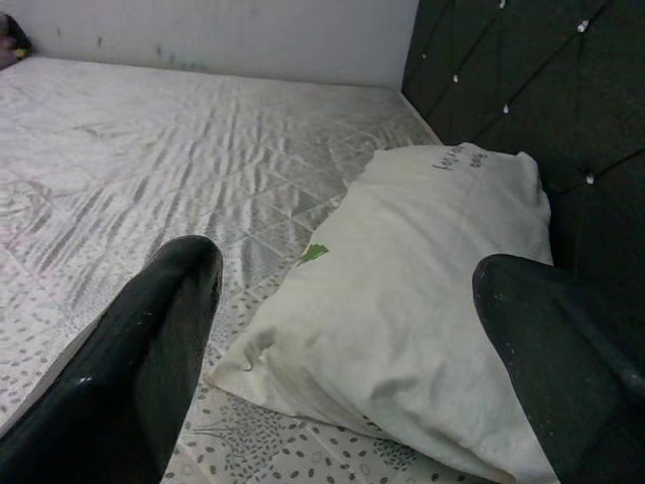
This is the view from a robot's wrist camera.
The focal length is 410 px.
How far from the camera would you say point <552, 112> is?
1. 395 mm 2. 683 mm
2
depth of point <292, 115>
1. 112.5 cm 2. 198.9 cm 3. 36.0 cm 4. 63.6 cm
1
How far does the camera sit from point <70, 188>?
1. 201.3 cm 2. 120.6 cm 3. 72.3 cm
3
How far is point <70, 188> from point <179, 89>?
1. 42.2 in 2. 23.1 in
2
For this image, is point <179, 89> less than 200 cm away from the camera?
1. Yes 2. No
1
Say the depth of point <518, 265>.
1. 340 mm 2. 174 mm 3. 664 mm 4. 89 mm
4
